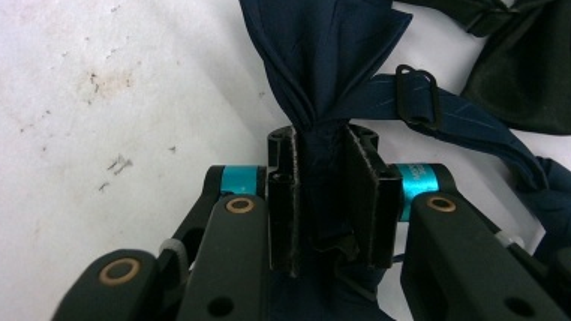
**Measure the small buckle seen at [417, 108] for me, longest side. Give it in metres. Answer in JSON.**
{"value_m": 0.014}

